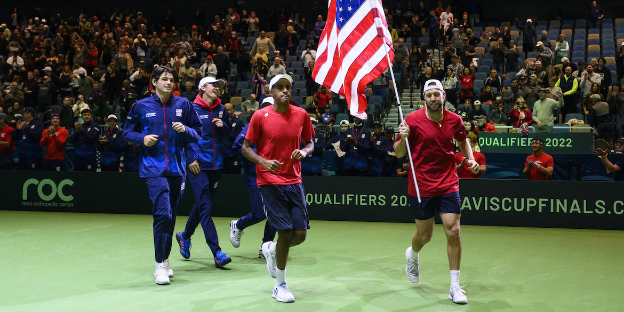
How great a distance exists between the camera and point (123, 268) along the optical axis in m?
7.19

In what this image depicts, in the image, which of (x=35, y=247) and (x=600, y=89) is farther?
(x=600, y=89)

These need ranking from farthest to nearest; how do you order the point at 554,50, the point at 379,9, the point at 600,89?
the point at 554,50 → the point at 600,89 → the point at 379,9

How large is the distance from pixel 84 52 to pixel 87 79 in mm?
3265

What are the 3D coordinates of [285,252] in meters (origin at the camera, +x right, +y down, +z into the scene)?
(-0.25, 0.88, 5.63)

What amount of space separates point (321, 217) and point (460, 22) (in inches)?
544

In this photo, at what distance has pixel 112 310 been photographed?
5.40m

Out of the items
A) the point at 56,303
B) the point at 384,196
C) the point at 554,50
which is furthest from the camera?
the point at 554,50

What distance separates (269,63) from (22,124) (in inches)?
325

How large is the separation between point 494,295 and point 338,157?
6.57 meters

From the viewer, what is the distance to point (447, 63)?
718 inches

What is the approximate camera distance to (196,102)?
24.8 feet

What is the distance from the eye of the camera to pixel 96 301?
18.7ft

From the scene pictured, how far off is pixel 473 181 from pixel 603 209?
2120 millimetres

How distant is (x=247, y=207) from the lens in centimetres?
1158

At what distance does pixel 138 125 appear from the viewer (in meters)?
6.38

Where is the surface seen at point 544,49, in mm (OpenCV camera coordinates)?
(6811, -3105, 18031)

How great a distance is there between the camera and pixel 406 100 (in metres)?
18.2

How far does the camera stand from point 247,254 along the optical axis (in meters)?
8.15

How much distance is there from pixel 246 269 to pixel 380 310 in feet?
7.37

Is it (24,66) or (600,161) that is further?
(24,66)

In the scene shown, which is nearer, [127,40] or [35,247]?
[35,247]

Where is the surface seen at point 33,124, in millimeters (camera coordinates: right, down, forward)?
(-6164, -696, 13633)
